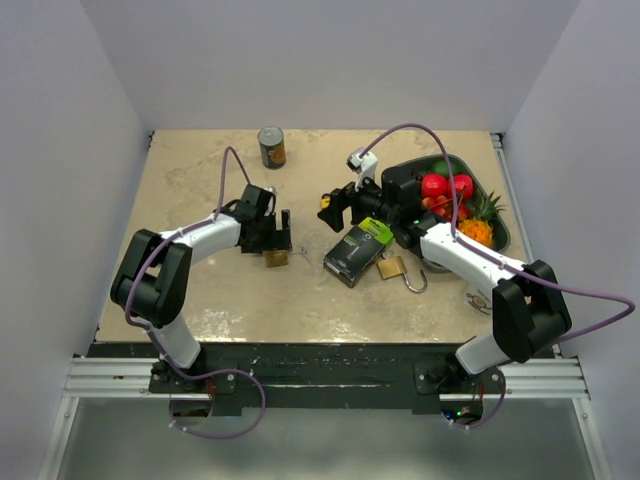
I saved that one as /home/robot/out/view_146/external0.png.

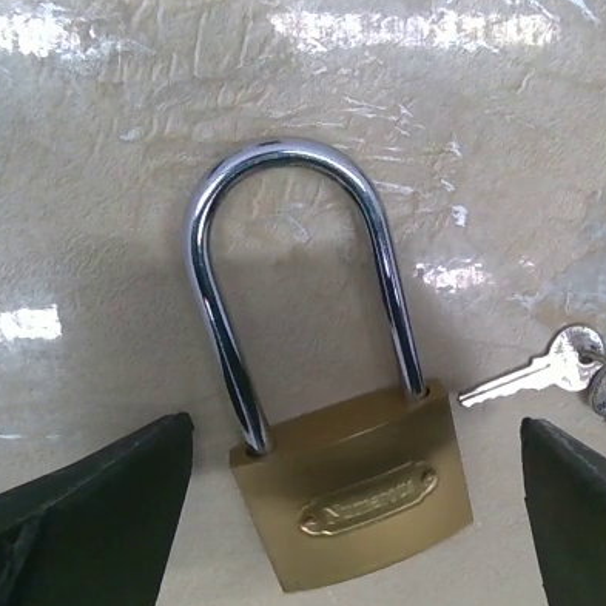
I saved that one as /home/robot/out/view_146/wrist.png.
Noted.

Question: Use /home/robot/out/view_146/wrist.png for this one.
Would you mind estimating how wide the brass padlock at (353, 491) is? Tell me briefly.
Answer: The width of the brass padlock at (353, 491) is 4.7 cm.

